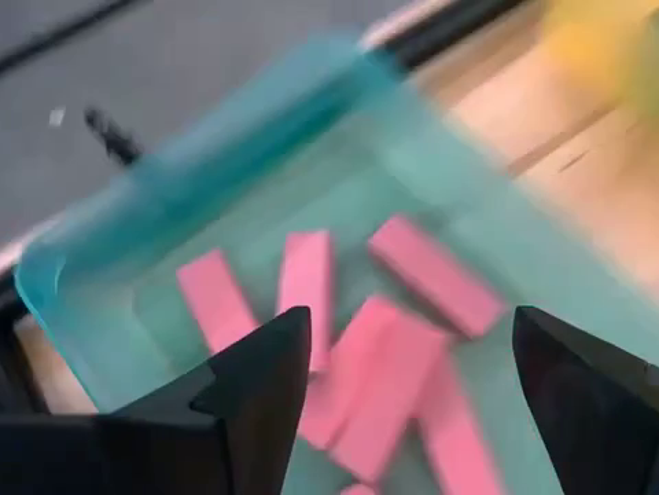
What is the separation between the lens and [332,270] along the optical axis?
0.254 meters

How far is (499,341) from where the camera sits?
0.229 m

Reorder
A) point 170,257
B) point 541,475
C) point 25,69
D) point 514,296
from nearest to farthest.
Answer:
point 541,475 → point 514,296 → point 170,257 → point 25,69

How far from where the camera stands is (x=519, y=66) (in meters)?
0.282

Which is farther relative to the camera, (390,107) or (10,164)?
(10,164)

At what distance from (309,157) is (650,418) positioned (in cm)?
24.4

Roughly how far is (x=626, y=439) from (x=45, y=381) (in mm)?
284

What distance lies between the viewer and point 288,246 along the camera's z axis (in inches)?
9.95

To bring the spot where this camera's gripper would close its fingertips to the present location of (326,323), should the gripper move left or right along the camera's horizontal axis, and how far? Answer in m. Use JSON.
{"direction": "left", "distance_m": 0.023}

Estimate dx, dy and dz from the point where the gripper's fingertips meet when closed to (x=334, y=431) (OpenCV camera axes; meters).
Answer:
(-0.019, 0.068, 0.107)

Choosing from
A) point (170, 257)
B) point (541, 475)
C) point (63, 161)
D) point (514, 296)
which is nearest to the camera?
point (541, 475)

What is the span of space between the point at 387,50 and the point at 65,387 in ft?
0.905

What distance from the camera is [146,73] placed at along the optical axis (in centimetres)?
105.9

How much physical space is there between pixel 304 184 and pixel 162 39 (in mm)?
1000

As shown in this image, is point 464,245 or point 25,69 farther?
point 25,69

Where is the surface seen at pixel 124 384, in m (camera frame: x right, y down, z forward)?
(-0.110, 0.074, 0.251)

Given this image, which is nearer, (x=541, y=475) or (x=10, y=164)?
(x=541, y=475)

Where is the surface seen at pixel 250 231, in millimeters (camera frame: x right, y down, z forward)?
(-46, -9, 270)

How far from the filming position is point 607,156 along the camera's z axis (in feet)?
0.830

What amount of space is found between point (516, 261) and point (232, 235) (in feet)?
0.542

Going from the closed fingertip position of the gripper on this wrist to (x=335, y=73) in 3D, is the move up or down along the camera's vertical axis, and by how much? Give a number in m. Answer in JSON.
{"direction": "up", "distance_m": 0.113}

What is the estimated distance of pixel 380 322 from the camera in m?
0.227

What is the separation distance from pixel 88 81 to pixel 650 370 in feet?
4.097

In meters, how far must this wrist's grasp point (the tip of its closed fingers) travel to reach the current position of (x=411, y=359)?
0.119

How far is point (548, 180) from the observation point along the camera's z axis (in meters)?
0.254

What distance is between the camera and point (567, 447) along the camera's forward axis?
7.8 centimetres

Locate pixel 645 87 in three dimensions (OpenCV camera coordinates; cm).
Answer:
(18.1, -9.2, 23.6)
